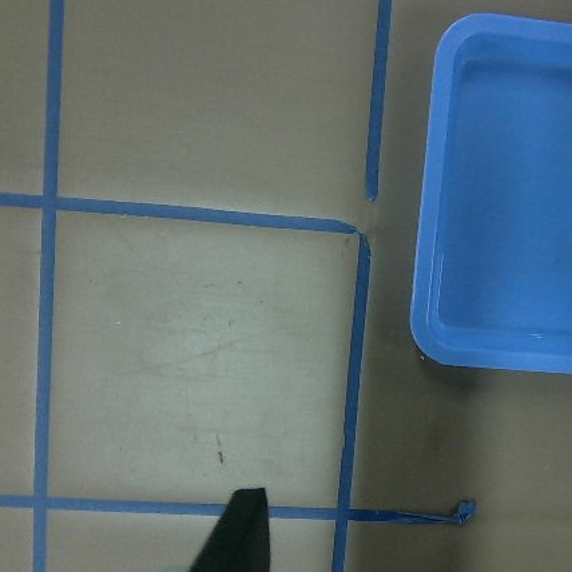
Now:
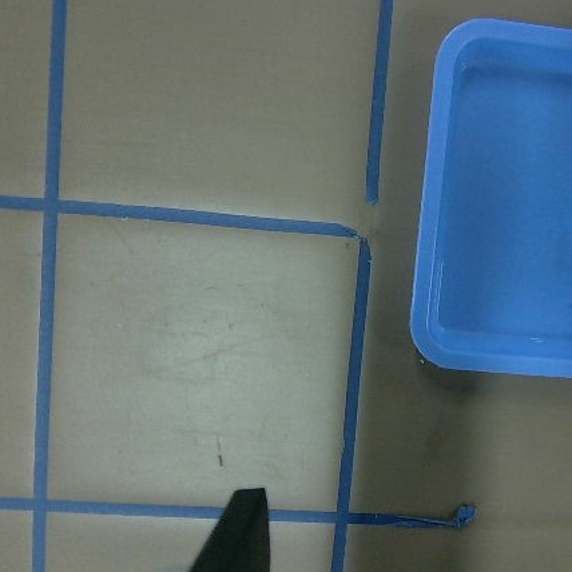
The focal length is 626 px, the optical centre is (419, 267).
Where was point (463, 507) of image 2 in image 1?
[463, 503]
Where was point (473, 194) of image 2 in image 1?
[473, 190]
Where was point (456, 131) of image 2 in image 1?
[456, 127]
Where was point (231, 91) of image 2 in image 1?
[230, 87]
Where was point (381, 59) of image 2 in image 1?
[380, 54]
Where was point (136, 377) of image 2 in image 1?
[136, 374]
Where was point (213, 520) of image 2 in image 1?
[213, 518]
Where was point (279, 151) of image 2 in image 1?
[279, 147]
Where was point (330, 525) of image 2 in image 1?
[331, 522]
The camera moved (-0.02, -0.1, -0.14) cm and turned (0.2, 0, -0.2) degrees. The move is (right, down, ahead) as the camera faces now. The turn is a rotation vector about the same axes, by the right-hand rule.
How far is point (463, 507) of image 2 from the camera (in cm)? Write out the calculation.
Same point in image 1: (463, 503)
Lens distortion: small
With the camera's turn undone = (463, 503) rotated by (-0.2, 0, 0.2) degrees = (462, 506)
Shift in x = 462 - 463 = -1 px, too small to triangulate
Depth ≈ 50.1 cm
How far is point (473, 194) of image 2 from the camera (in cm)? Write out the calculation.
Same point in image 1: (473, 190)
Lens distortion: small
With the camera's turn undone = (473, 190) rotated by (-0.2, 0, 0.2) degrees = (473, 192)
Shift in y = 192 - 194 = -2 px, too small to triangulate
Depth ≈ 48.2 cm
